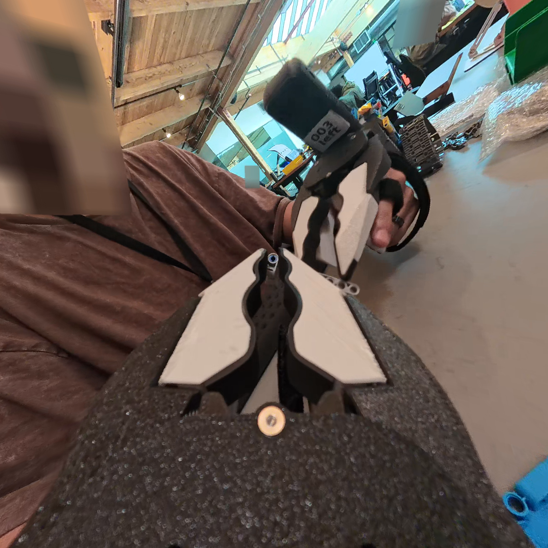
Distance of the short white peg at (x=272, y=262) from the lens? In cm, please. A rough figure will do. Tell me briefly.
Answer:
The short white peg at (x=272, y=262) lies at roughly 14 centimeters from the camera.
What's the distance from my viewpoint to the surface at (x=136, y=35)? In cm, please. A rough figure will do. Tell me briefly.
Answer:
Measured from the camera, the surface at (x=136, y=35) is 309 centimeters away.
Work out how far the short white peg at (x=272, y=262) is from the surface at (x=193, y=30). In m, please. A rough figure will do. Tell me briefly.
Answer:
From the short white peg at (x=272, y=262) to the surface at (x=193, y=30) it is 5.43 meters.
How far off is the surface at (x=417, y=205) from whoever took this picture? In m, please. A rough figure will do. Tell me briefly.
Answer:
In this image, the depth of the surface at (x=417, y=205) is roughly 0.23 meters.
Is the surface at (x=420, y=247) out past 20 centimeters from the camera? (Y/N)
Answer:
Y
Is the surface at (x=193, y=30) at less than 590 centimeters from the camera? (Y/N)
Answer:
Y
